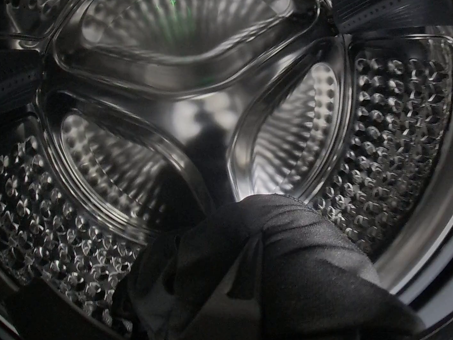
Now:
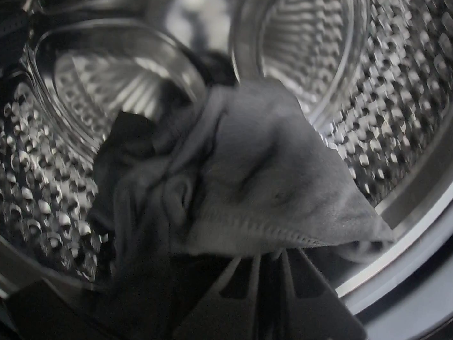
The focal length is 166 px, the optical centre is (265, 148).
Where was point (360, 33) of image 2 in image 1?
[341, 130]
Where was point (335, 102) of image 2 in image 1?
[312, 188]
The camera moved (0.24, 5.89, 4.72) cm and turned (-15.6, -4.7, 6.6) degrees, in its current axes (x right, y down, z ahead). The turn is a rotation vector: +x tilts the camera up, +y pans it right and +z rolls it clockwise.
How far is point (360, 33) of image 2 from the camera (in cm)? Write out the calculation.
Same point in image 1: (341, 130)
Lens distortion: too large to triangulate
Estimated depth ≈ 20.8 cm
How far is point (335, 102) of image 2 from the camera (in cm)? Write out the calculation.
Same point in image 1: (312, 188)
Lens distortion: too large to triangulate
Estimated depth ≈ 26.9 cm
